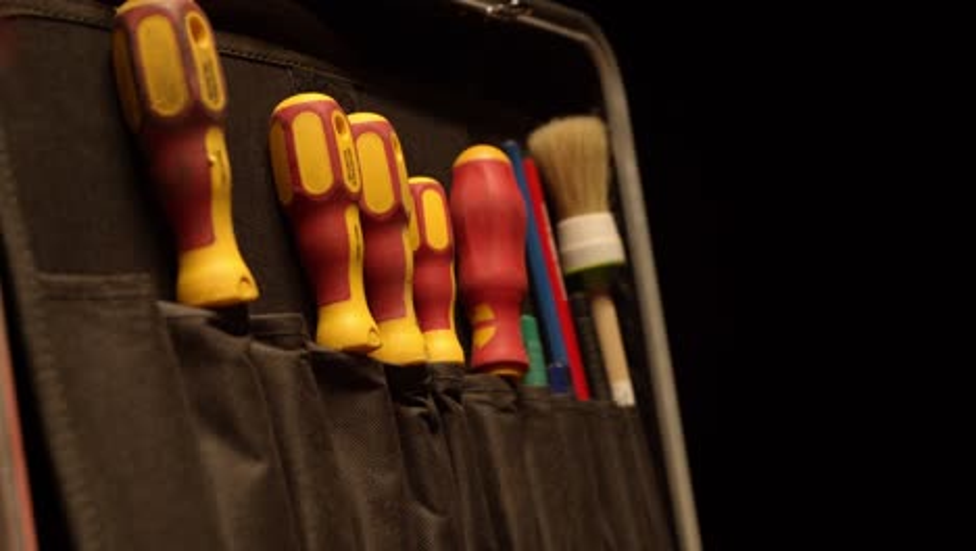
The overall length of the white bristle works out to 5 centimetres.
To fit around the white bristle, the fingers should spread 3 centimetres.
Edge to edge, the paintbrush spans 3 centimetres.
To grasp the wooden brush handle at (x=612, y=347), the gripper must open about 1 centimetre.
